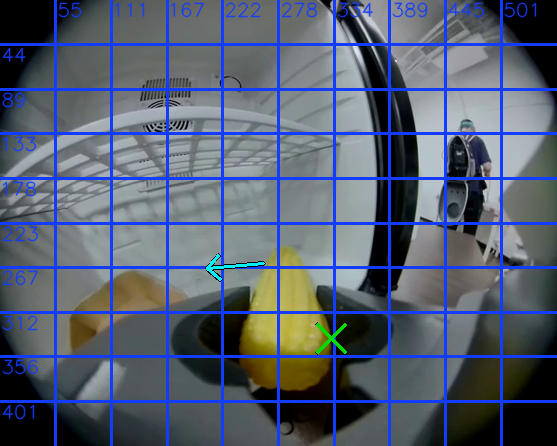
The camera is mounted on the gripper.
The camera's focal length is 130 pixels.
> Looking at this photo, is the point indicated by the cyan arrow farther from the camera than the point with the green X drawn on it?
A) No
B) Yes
B
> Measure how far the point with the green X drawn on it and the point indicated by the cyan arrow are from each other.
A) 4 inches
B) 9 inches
B
